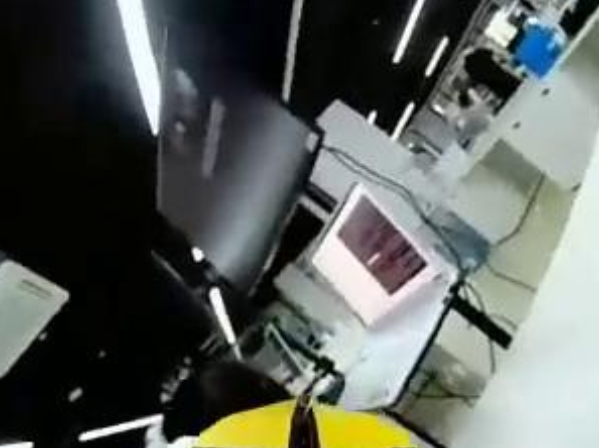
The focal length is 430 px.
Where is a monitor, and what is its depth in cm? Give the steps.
Location: (368, 259)
Endpoints: (333, 223), (408, 297)
Span in the image = sqrt((408 - 333)^2 + (297 - 223)^2) = 105 px
Real span: about 21.1 cm
Distance = focal length * real span / span in the image = 430 * 21.1 / 105 = 86.4 cm
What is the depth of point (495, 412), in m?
0.50
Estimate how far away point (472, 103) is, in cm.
440.1
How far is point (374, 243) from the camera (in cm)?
80.7
